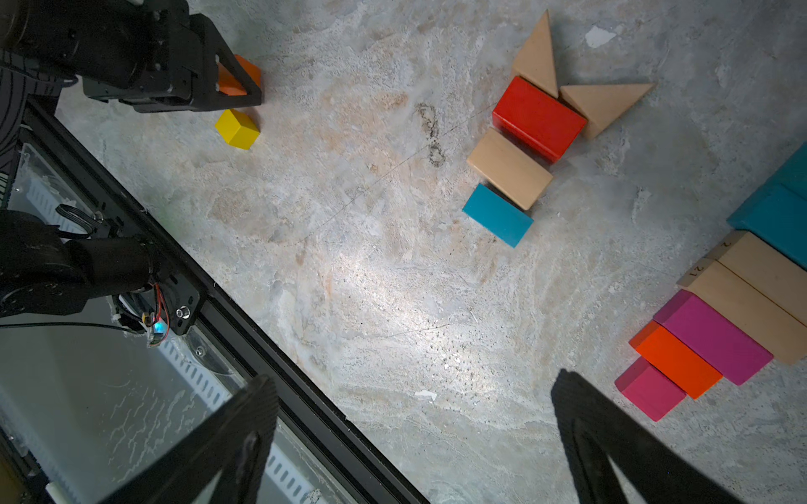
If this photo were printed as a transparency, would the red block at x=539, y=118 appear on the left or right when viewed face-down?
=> Left
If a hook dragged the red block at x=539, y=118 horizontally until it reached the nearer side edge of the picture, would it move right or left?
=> Right
